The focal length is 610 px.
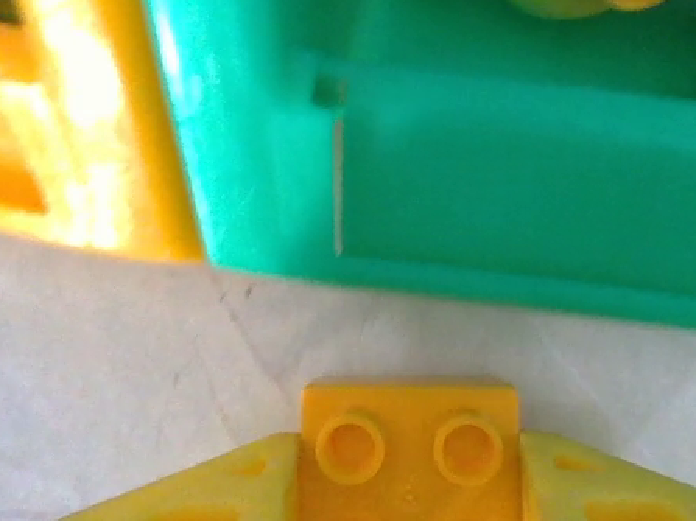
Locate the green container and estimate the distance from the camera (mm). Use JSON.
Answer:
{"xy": [578, 188], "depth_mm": 56}

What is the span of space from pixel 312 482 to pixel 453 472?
0.066 ft

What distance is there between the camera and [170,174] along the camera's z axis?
6.3 cm

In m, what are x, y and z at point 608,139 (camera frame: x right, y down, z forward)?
(0.023, -0.011, 0.053)

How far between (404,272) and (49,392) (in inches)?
2.93

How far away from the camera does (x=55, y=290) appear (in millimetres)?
110

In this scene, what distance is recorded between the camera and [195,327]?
10.6 centimetres

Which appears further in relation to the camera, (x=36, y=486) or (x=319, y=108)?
(x=36, y=486)

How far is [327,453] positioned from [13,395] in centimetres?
5.9

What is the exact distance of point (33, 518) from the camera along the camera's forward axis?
0.108 meters

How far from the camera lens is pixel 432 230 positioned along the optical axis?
0.061m

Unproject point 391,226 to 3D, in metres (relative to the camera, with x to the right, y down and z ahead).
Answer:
(0.004, -0.003, 0.062)

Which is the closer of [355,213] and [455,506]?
[355,213]

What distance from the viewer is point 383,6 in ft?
0.324

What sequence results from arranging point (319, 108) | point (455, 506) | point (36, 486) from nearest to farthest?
point (319, 108)
point (455, 506)
point (36, 486)

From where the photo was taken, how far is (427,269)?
0.212 ft

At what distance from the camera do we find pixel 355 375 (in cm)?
10.1

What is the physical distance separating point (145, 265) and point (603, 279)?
7.6cm

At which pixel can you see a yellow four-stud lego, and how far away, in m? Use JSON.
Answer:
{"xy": [410, 440], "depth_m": 0.088}
